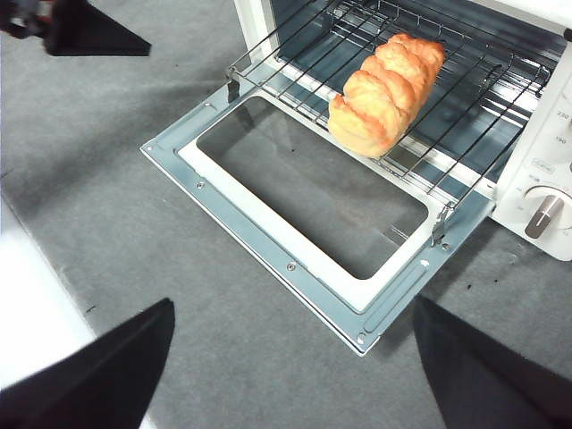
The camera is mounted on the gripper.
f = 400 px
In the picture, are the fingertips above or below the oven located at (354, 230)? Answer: below
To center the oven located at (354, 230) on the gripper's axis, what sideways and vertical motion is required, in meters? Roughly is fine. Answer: 0.06 m to the right, 0.08 m down
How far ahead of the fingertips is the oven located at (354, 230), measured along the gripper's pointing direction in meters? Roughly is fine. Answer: about 0.24 m
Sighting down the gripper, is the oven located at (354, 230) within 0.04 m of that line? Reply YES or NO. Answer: NO
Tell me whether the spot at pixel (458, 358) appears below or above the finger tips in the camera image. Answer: below
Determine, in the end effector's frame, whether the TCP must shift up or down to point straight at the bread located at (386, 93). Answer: up
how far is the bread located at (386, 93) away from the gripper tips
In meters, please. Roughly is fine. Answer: about 0.22 m
